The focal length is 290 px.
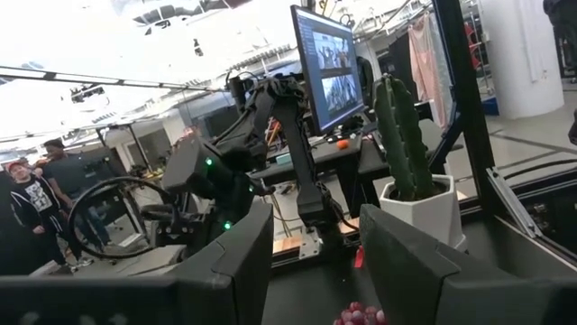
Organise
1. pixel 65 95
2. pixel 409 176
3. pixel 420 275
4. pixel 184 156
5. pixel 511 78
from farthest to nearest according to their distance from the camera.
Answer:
pixel 65 95 → pixel 511 78 → pixel 409 176 → pixel 184 156 → pixel 420 275

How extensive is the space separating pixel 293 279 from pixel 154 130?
4801 millimetres

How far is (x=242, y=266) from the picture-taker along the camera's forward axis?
0.207ft

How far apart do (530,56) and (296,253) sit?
4.126m

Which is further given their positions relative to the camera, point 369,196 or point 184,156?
point 369,196

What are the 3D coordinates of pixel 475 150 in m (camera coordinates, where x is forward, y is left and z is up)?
(0.608, -0.387, 0.032)

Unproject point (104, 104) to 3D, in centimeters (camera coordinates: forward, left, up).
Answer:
(450.2, 290.9, 94.9)

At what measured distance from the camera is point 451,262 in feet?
0.208

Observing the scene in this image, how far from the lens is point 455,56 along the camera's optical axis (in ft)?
1.867

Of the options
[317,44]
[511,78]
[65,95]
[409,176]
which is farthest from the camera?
[65,95]

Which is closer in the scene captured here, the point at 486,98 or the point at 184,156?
the point at 184,156

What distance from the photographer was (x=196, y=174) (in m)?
0.339

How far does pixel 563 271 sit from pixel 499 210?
184 millimetres

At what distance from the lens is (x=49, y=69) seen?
10.756 feet

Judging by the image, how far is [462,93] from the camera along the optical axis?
0.584 meters

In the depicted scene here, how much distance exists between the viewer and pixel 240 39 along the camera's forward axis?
4.711 metres

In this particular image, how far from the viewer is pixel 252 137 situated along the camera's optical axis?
43.9 centimetres

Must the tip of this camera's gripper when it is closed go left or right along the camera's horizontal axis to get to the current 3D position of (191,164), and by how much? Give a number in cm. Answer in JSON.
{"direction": "left", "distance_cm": 12.7}

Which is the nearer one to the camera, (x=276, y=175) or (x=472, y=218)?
(x=472, y=218)

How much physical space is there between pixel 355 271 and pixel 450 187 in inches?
9.77

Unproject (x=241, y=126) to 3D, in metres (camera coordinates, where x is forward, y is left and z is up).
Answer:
(0.471, 0.080, 0.062)

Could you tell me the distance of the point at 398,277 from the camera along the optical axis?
0.248ft

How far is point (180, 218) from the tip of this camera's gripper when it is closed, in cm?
29.2

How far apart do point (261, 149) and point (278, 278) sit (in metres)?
0.372

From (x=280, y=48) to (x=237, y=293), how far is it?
5082 millimetres

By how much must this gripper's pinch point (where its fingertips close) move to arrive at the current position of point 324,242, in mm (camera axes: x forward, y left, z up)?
(577, -67, -162)

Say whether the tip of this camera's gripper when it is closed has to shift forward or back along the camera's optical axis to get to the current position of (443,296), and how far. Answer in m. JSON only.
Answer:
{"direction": "back", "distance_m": 0.052}
